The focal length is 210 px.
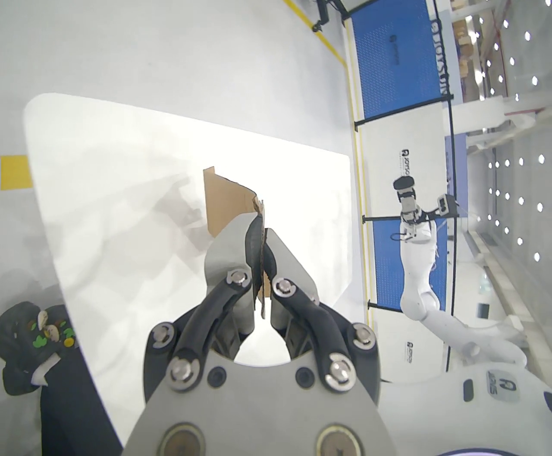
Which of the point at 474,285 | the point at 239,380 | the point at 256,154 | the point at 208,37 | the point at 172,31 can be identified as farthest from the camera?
the point at 474,285

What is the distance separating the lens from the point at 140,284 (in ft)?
0.816

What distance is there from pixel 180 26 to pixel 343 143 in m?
2.278

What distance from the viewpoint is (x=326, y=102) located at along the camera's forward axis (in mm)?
2274

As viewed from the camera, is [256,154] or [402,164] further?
[402,164]

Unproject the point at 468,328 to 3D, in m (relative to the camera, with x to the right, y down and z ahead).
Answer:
(0.667, 0.315, 0.623)

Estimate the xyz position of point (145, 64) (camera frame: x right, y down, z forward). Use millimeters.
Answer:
(-506, -714, 832)

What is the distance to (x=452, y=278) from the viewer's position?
2741 mm

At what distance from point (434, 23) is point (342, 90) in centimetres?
135.5

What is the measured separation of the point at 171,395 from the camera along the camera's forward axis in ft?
0.176

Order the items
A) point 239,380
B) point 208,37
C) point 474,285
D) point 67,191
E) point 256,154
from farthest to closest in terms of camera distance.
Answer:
point 474,285
point 208,37
point 256,154
point 67,191
point 239,380

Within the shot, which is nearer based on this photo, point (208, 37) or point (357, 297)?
point (208, 37)

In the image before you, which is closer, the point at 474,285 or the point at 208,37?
the point at 208,37

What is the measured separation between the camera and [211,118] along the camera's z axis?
110.2 centimetres

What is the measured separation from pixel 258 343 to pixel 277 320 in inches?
16.23

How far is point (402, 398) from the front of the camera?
515 millimetres

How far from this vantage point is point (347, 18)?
111.16 inches

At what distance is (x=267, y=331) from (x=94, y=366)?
336mm

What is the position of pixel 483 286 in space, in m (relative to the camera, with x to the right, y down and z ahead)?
(4.357, 1.092, 3.786)

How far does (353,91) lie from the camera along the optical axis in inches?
119.68

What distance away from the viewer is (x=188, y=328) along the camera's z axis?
0.072 metres

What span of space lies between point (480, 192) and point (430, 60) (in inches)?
80.97

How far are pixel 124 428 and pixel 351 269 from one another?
3.224 ft
